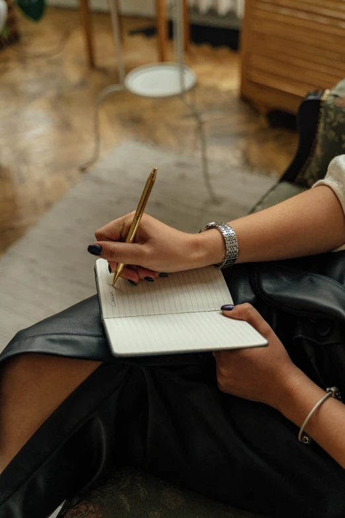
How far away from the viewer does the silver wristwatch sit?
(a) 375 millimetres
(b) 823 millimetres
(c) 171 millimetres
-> b
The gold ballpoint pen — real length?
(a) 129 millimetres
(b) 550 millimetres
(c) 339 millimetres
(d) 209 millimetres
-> a
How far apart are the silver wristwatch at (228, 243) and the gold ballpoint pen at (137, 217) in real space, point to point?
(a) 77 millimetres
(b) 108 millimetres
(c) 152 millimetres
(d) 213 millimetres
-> b
